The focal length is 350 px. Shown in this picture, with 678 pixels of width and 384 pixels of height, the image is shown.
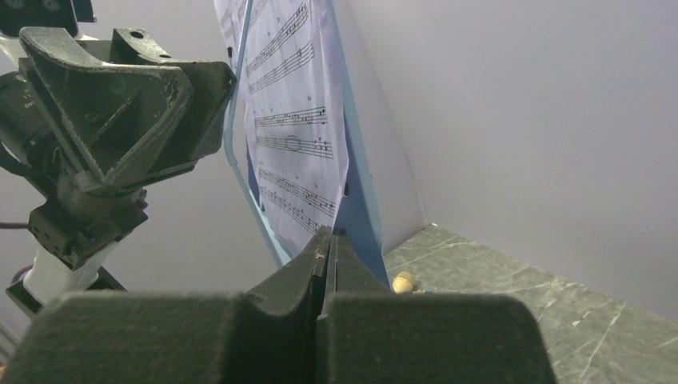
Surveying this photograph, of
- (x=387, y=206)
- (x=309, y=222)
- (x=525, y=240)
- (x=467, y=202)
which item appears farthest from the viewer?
(x=387, y=206)

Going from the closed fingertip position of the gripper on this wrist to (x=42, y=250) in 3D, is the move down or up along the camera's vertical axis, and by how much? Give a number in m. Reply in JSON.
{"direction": "down", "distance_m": 0.041}

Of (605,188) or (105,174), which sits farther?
(605,188)

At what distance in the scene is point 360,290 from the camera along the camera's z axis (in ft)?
0.262

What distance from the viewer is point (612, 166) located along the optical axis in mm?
533

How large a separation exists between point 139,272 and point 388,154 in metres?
0.712

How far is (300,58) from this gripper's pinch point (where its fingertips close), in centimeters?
7.8

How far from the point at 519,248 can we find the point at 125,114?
817mm

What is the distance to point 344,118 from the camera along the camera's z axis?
13.4 cm

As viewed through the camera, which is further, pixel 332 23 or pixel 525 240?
pixel 525 240

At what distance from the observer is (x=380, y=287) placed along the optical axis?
0.080m

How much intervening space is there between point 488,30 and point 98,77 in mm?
619

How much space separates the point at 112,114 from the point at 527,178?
0.702 metres

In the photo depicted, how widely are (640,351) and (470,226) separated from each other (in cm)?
43.9

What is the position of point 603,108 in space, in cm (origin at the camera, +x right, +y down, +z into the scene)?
(38.1, -12.1, 50.7)

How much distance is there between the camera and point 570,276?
0.697m

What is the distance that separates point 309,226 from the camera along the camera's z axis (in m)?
0.180

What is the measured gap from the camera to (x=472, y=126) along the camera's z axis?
2.479ft

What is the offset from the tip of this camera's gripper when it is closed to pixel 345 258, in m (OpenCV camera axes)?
(0.006, 0.001, -0.046)

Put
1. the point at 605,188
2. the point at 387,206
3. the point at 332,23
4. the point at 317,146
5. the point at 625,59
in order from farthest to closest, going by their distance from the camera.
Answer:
the point at 387,206, the point at 605,188, the point at 625,59, the point at 317,146, the point at 332,23

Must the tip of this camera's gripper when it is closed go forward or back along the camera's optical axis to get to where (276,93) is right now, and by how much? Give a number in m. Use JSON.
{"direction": "forward", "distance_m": 0.042}

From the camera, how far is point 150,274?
79.9 centimetres

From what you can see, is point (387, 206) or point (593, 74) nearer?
point (593, 74)

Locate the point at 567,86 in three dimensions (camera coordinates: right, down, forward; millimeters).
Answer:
(348, -162, 539)

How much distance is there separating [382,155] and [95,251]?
0.800 metres

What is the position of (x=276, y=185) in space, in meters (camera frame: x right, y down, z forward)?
(-0.045, -0.003, 0.224)

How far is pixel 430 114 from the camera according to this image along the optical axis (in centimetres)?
86.2
